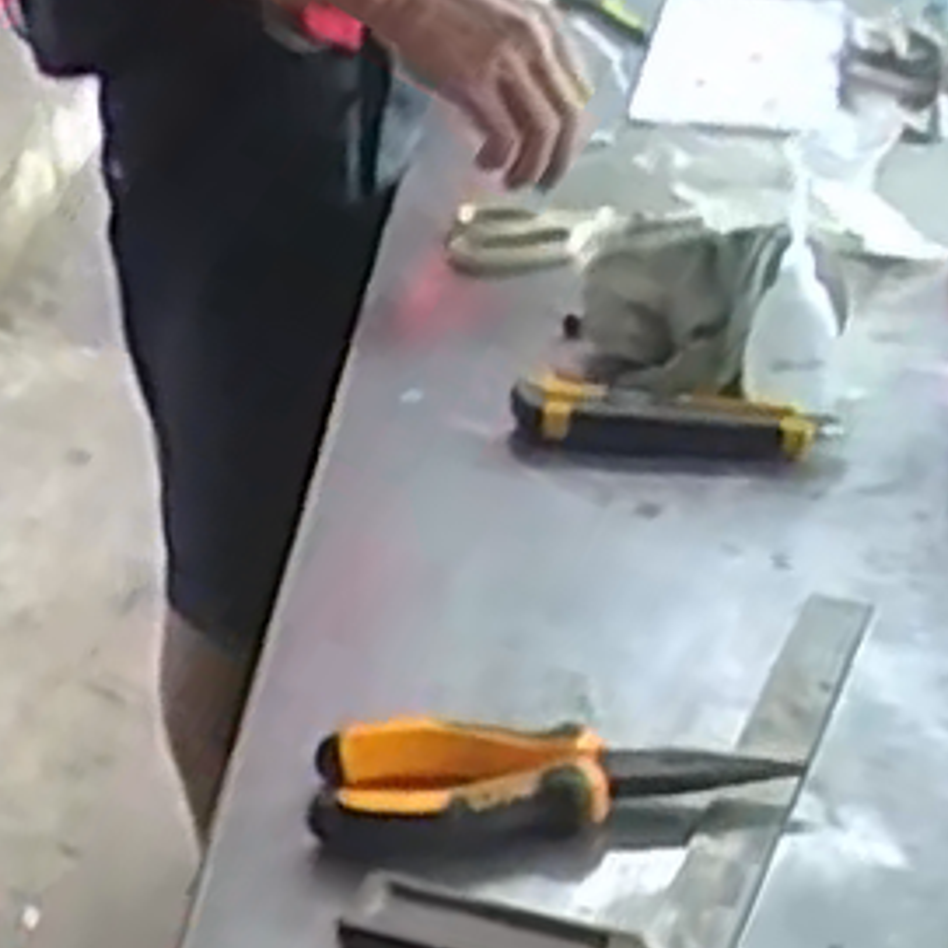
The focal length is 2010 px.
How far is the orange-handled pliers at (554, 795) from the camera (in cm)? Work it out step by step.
Opposite edges: (316, 773), (803, 773)
True size parallel to the image plane ≈ 16.1 cm
Size in pixels = 803 - 316 = 487 px
Depth = focal length * true size / size in pixels = 2010 * 16.1 / 487 = 66.4 cm
